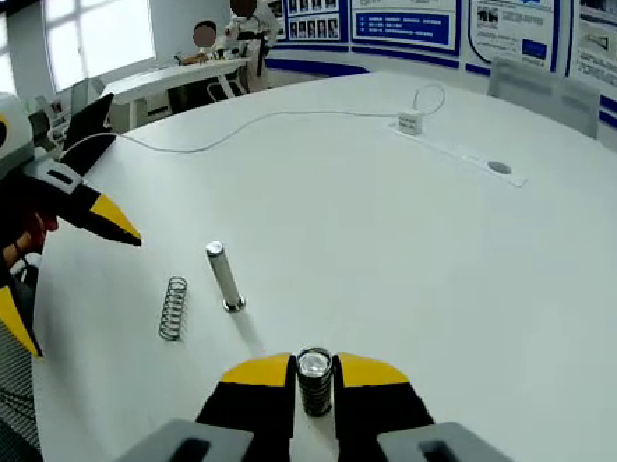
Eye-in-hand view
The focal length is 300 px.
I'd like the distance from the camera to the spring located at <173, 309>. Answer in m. approximately 0.21 meters
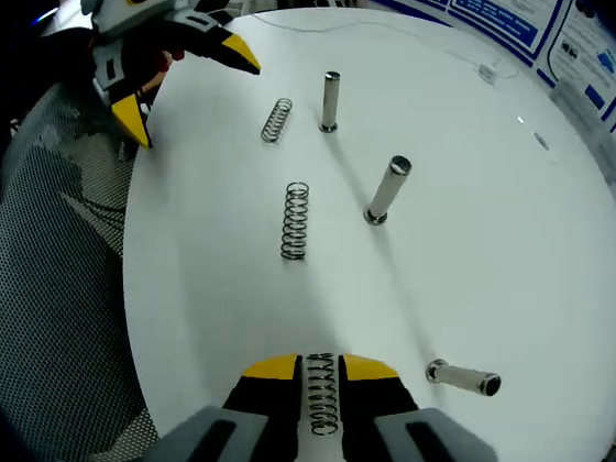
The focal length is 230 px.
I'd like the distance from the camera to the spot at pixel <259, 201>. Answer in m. approximately 0.17 meters
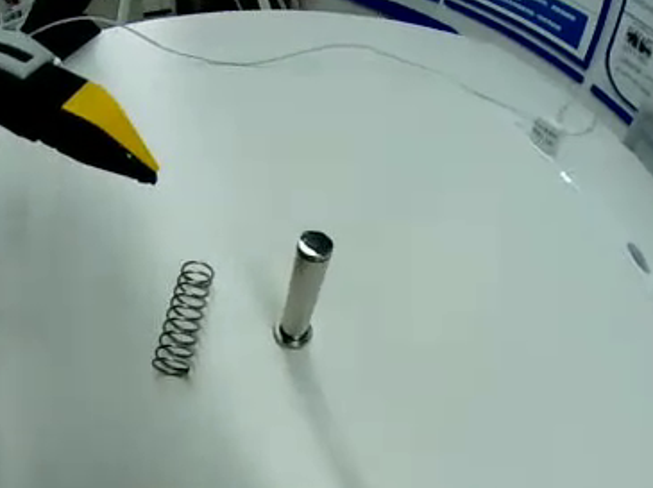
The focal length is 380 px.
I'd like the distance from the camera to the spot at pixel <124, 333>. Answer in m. approximately 0.14 meters
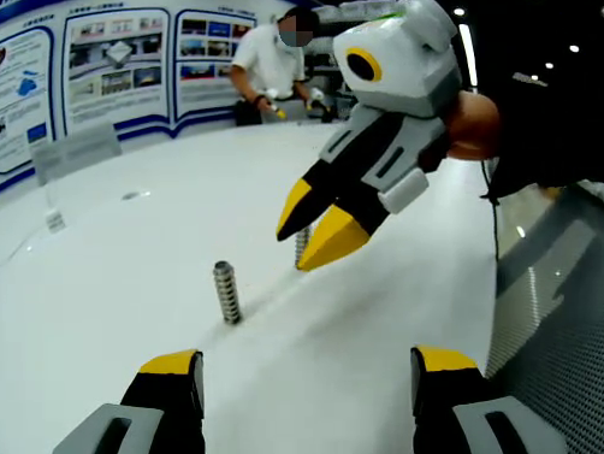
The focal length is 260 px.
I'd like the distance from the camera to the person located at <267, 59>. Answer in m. approximately 1.33 meters
